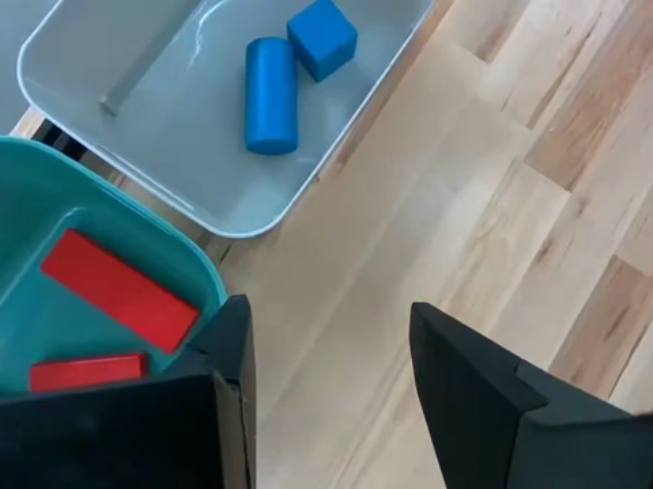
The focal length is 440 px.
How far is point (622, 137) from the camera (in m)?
0.29
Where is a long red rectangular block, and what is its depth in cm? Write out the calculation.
Position in the image: (114, 287)
Edge pixels: (105, 313), (134, 269)
Apparent size = √((134 - 105)² + (313 - 269)²) = 53 px
Physical size ≈ 3.0 cm
Depth = focal length · physical size / apparent size = 440 · 3.0 / 53 = 24.9 cm
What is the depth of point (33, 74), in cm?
19.9
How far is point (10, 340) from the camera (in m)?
0.26
